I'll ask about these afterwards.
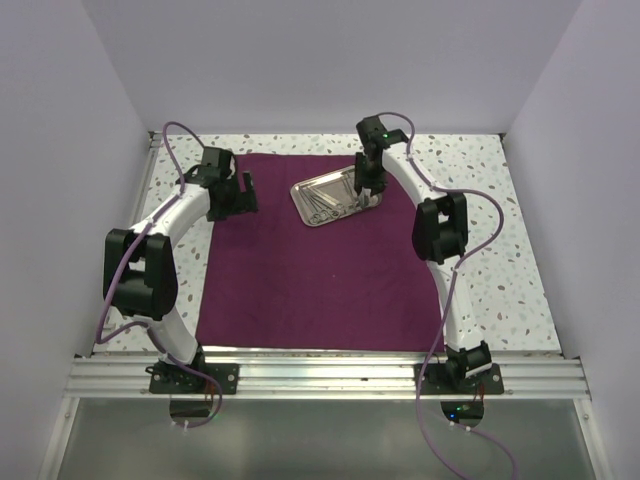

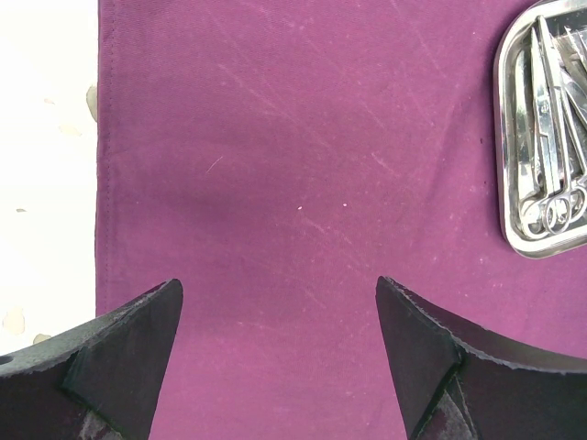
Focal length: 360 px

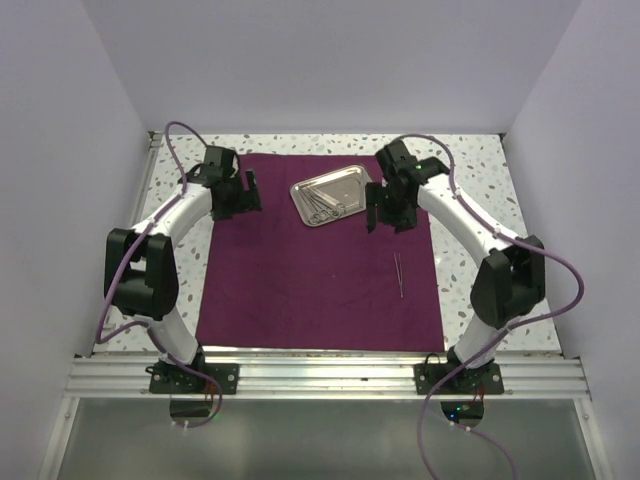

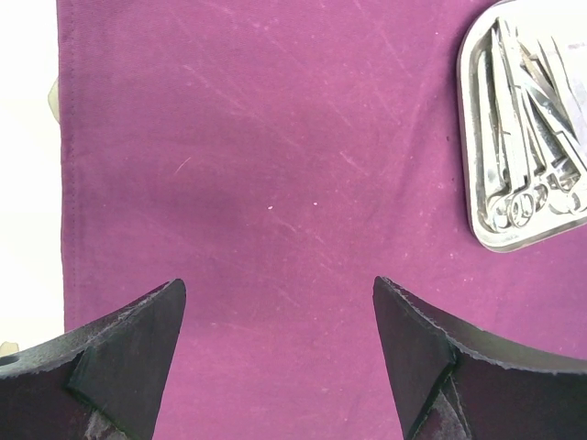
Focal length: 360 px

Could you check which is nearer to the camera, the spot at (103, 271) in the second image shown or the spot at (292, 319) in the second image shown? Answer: the spot at (103, 271) in the second image shown
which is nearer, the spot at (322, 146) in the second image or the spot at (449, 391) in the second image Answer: the spot at (449, 391) in the second image
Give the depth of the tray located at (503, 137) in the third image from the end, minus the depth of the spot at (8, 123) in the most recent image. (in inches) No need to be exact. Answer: 2 inches
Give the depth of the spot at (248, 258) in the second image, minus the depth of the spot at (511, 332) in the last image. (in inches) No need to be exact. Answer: -3 inches
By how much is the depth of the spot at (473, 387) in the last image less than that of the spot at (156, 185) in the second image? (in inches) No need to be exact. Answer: 5 inches
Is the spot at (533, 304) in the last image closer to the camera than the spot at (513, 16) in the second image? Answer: nope
